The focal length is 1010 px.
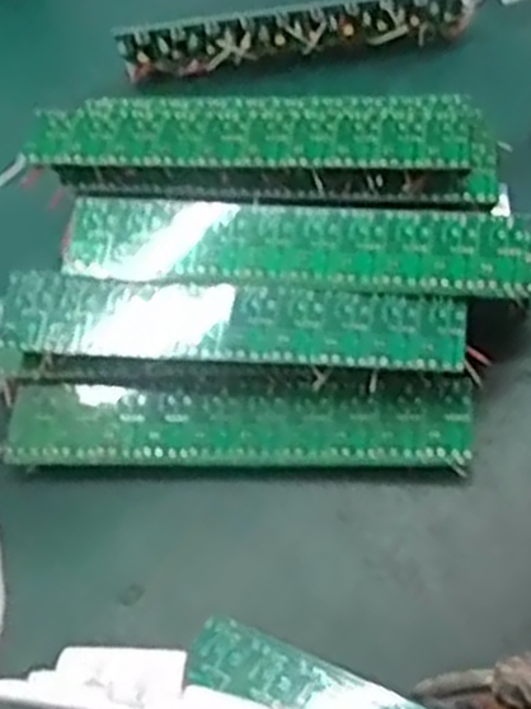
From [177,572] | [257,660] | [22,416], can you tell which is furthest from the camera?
[22,416]

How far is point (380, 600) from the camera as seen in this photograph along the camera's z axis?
1.345 feet

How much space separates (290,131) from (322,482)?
16.0 cm

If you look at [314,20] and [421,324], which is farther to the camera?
[314,20]

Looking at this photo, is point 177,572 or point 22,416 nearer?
point 177,572

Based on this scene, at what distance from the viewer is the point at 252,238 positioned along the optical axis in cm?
45.6

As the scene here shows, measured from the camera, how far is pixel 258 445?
1.461 ft

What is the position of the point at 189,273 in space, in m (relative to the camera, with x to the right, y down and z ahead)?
(-0.033, -0.036, 0.457)

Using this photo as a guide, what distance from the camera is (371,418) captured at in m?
0.440

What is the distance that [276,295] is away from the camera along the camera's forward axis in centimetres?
44.4

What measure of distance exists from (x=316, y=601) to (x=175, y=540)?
67 millimetres

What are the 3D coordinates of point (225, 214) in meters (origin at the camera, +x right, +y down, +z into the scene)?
(-0.017, -0.064, 0.463)

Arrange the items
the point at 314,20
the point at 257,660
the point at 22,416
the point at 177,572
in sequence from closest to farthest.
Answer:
1. the point at 257,660
2. the point at 177,572
3. the point at 22,416
4. the point at 314,20

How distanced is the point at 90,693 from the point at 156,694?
0.022 m

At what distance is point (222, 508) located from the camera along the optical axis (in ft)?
1.444

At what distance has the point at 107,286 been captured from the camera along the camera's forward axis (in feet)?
1.514

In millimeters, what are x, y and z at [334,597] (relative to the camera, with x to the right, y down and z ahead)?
(29, 97, 411)

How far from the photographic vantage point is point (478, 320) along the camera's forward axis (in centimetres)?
46.3

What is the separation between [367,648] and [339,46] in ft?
1.185

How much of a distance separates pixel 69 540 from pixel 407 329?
0.169 meters

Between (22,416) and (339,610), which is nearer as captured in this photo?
(339,610)

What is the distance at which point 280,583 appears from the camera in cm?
41.5

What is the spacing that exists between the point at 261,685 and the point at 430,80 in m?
0.368
